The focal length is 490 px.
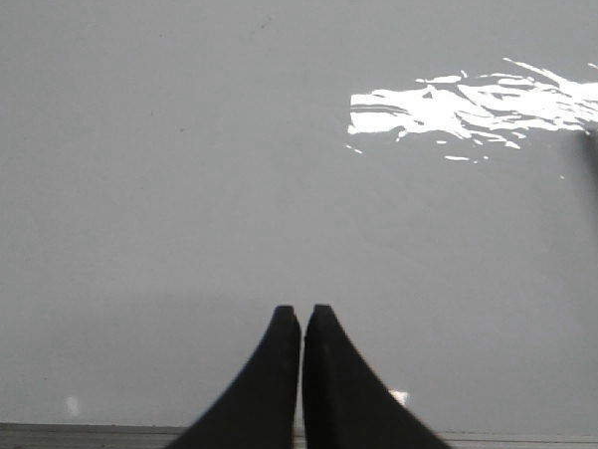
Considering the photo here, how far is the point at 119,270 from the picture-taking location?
0.752ft

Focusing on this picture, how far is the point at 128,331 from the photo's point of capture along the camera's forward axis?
222 millimetres

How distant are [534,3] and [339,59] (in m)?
0.11

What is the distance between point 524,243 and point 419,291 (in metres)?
0.05

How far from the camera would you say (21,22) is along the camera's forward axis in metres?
0.26

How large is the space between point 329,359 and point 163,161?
17.8cm

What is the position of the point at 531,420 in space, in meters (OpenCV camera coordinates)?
(0.097, 0.081, 0.209)

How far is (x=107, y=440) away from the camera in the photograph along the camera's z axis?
0.21 m

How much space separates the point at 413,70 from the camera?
252 mm

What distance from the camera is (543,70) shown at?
250 mm

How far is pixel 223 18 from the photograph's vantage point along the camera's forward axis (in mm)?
262

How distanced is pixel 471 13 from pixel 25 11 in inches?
9.50

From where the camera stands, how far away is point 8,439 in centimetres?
21.1

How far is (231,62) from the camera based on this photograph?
0.26m

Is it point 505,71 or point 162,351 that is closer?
point 162,351

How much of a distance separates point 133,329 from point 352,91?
155 mm

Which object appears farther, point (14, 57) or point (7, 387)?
point (14, 57)

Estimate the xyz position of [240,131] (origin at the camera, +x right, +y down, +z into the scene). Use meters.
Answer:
(-0.030, -0.047, 0.245)

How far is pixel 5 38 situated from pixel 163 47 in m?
0.09

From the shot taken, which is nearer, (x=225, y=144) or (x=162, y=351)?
(x=162, y=351)

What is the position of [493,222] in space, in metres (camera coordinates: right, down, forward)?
(0.091, -0.001, 0.230)
